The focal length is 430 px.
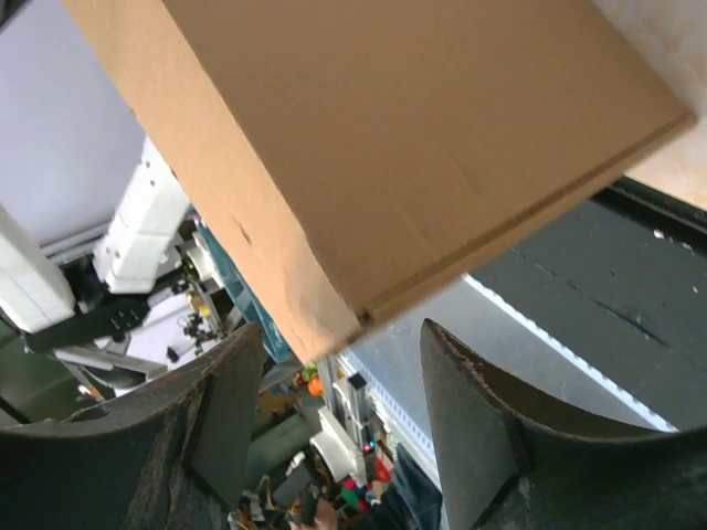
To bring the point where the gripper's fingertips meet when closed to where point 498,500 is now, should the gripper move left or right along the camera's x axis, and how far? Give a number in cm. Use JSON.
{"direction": "right", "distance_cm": 2.9}

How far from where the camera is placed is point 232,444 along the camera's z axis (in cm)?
10.4

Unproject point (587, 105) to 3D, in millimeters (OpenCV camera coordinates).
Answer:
(94, -66, 173)

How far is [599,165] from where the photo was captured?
0.165 m

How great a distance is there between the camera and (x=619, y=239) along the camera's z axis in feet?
0.790

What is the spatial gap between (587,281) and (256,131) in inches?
8.92

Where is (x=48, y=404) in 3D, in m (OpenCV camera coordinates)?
(-2.615, 1.164, 3.662)

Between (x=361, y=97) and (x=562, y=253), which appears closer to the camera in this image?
(x=361, y=97)

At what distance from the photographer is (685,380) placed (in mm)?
241

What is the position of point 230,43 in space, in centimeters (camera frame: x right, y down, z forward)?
(-4.1, -7.6, 14.4)

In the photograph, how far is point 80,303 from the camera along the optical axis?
0.482 m

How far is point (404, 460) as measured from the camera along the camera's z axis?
0.992m

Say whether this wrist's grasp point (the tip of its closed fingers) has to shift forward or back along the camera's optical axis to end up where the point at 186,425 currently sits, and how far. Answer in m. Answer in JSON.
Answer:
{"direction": "back", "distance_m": 0.074}

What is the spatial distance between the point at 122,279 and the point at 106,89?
1.109ft

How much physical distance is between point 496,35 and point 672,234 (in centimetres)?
13.7

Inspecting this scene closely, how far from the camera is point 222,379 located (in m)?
0.095

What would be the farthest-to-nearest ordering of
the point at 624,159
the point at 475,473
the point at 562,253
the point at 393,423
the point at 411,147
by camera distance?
the point at 393,423 → the point at 562,253 → the point at 624,159 → the point at 411,147 → the point at 475,473

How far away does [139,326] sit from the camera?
539mm

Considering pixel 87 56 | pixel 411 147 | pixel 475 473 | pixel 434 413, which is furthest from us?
pixel 87 56

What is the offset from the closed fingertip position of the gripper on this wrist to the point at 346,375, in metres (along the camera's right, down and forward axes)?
(-0.009, 0.178, 0.653)

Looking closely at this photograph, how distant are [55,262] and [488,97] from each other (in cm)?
78.0

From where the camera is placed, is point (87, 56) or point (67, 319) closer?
point (67, 319)

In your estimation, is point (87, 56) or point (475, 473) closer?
point (475, 473)

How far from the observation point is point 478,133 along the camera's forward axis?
0.156 m

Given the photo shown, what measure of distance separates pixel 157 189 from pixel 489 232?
380mm

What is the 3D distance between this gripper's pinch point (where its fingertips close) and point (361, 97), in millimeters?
80

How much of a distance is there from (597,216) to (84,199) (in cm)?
74.7
